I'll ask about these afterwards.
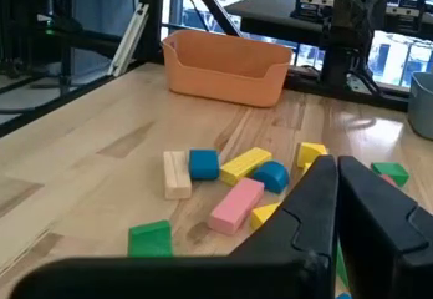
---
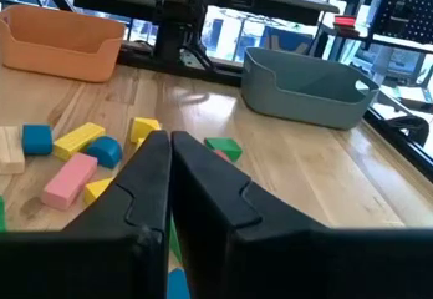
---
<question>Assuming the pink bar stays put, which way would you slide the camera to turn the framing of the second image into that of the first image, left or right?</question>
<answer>Left</answer>
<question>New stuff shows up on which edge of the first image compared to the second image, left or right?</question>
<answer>Left</answer>
